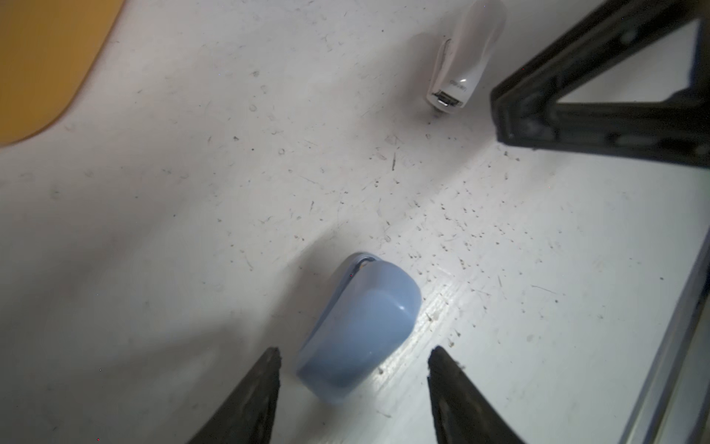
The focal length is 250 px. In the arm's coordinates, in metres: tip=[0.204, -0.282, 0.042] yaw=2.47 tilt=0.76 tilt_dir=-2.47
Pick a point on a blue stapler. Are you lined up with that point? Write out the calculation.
Blue stapler: at (361, 326)
Going straight down, the gripper lands at: (351, 361)
Gap right in the picture ≈ 0.001 m
Gap up in the picture ≈ 0.013 m
Picture right, in the arm's axes = (cos(yaw), sin(yaw)) = (cos(2.47), sin(2.47)) = (-0.783, 0.622)
Picture up, in the arm's axes = (-sin(yaw), cos(yaw)) = (-0.622, -0.783)
Move = gap right * picture right + gap up * picture up = 0.001 * (-0.783, 0.622) + 0.013 * (-0.622, -0.783) = (-0.009, -0.010) m
Target = tip + move = (0.204, -0.282) + (-0.009, -0.010) = (0.195, -0.292) m
Length of the move = sqrt((-0.009)^2 + (-0.010)^2) = 0.013 m
Lined up (within 0.02 m)? 0.013 < 0.02, so yes
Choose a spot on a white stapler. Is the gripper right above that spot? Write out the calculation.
White stapler: at (462, 54)
Going straight down, the gripper lands at: (351, 361)
Gap right in the picture ≈ 0.068 m
Gap up in the picture ≈ 0.150 m
Picture right, in the arm's axes = (cos(yaw), sin(yaw)) = (cos(2.47), sin(2.47)) = (-0.783, 0.622)
Picture up, in the arm's axes = (-sin(yaw), cos(yaw)) = (-0.622, -0.783)
Move = gap right * picture right + gap up * picture up = 0.068 * (-0.783, 0.622) + 0.150 * (-0.622, -0.783) = (-0.147, -0.075) m
Target = tip + move = (0.204, -0.282) + (-0.147, -0.075) = (0.057, -0.357) m
Length of the move = sqrt((-0.147)^2 + (-0.075)^2) = 0.165 m
Lined up (within 0.02 m)? 0.165 >= 0.02, so no
